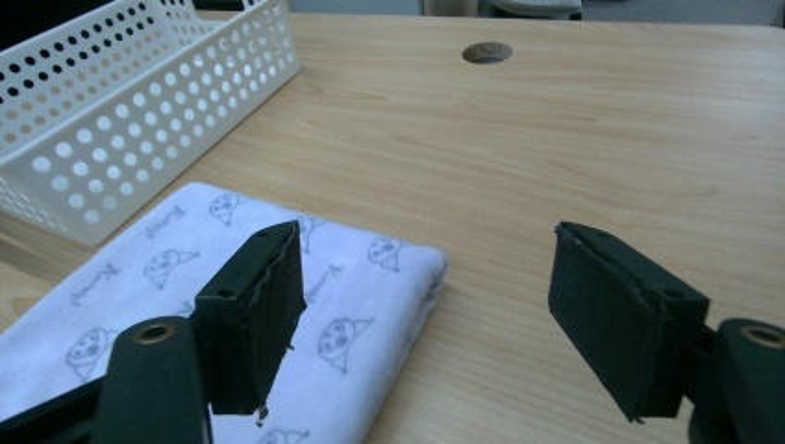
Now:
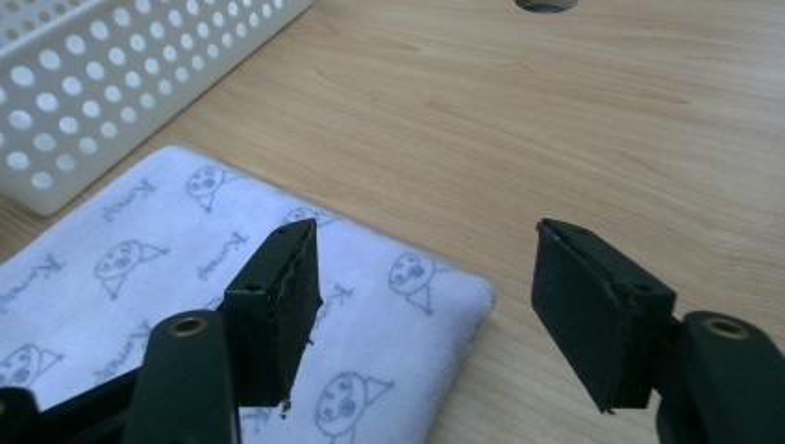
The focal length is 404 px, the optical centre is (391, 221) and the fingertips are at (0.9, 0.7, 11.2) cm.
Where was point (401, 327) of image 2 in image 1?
[378, 283]
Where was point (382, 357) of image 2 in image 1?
[365, 305]
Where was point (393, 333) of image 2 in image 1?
[372, 288]
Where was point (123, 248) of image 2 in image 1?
[164, 255]
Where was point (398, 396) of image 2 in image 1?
[378, 326]
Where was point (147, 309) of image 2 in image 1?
[187, 294]
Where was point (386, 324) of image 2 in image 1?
[366, 283]
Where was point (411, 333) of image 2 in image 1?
[385, 285]
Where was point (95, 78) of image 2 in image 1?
[117, 148]
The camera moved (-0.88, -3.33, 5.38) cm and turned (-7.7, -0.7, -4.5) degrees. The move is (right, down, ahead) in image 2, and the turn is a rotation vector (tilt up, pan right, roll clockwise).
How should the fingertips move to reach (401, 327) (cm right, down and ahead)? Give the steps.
Match in image 1: (378, 283)
Lens distortion: small
Corrected for the turn = (378, 283) rotated by (7.7, 0.7, 4.5) degrees = (380, 227)
Parallax in y = 227 − 327 = -100 px
Pixels from centre = 227 − 221 = 6 px
Depth = (focal length × move down − pixels from centre × move ahead) / parallax = (404 × (-3.33) − 6 × 5.38) / (-100) = (-1345.32 − 32.28) / (-100) = -1377.6 / (-100) = 13.8 cm
Right of the camera = (x − centre x) × depth / focal length = (401 − 391) × 13.8 / 404 = 0.3 cm
Down from the camera = (y − centre y) × depth / focal length = (327 − 221) × 13.8 / 404 = 3.6 cm
Offset = (right, down, depth) − fingertips = (0.3, 3.6, 13.8) − (0.9, 0.7, 11.2) = (-0.6, 2.9, 2.6) cm
If I closed now, would that point be between the fingertips? no
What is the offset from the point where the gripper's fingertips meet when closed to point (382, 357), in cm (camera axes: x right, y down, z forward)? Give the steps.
Match in image 1: (365, 305)
Lens distortion: small
Corrected for the turn = (365, 305) rotated by (7.7, 0.7, 4.5) degrees = (366, 248)
Parallax in y = 248 − 357 = -109 px
Pixels from centre = 248 − 221 = 27 px
Depth = (focal length × move down − pixels from centre × move ahead) / parallax = (404 × (-3.33) − 27 × 5.38) / (-109) = (-1345.32 − 145.26) / (-109) = -1490.58 / (-109) = 13.7 cm
Right of the camera = (x − centre x) × depth / focal length = (382 − 391) × 13.7 / 404 = -0.3 cm
Down from the camera = (y − centre y) × depth / focal length = (357 − 221) × 13.7 / 404 = 4.6 cm
Offset = (right, down, depth) − fingertips = (-0.3, 4.6, 13.7) − (0.9, 0.7, 11.2) = (-1.2, 3.9, 2.5) cm
If I closed now, would that point be between the fingertips? no
